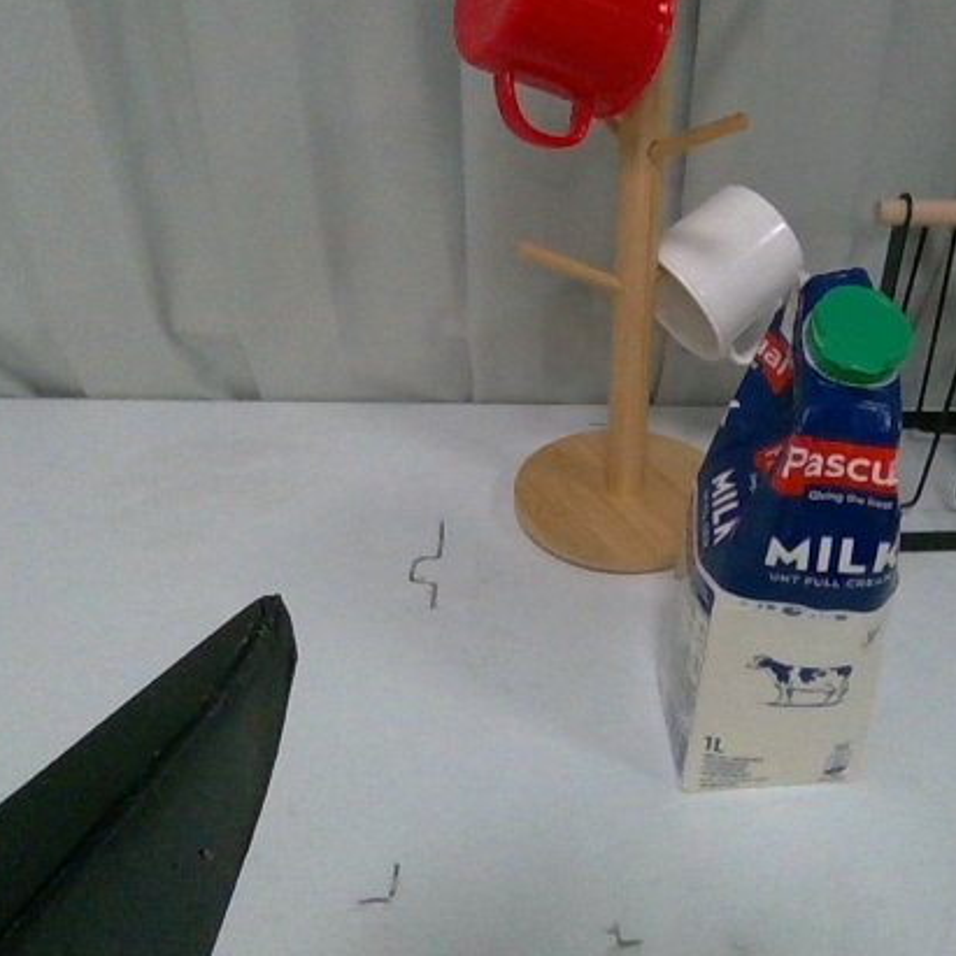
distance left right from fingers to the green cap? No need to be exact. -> right by 0.08 metres
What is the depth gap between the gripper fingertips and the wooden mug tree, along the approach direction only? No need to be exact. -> approximately 0.36 metres
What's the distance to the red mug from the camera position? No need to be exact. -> approximately 0.35 metres
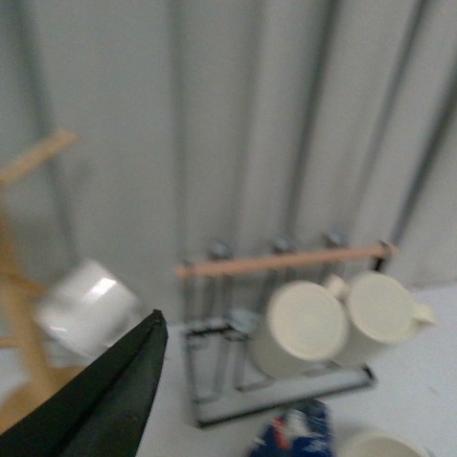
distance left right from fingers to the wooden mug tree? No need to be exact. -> left by 0.20 metres
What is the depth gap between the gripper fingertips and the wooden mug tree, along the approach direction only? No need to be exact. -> approximately 0.15 metres
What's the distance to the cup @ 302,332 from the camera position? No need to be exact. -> approximately 0.34 metres
